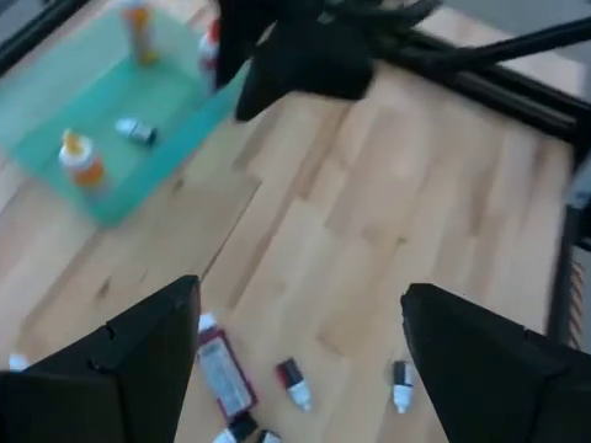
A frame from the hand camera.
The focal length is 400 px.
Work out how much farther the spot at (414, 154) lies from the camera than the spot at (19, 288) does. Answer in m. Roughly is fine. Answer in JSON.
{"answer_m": 0.17}

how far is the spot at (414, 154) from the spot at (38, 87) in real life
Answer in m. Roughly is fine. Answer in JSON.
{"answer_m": 0.49}

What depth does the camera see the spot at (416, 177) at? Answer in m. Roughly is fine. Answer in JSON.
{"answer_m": 0.53}

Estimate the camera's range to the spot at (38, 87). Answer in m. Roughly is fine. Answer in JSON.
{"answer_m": 0.48}

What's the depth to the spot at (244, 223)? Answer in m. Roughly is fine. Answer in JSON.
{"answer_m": 0.45}

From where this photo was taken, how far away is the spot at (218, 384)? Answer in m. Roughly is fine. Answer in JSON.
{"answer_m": 0.35}

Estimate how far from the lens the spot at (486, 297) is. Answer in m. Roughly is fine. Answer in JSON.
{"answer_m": 0.47}

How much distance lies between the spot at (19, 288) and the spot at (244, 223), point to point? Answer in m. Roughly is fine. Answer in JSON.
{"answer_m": 0.24}

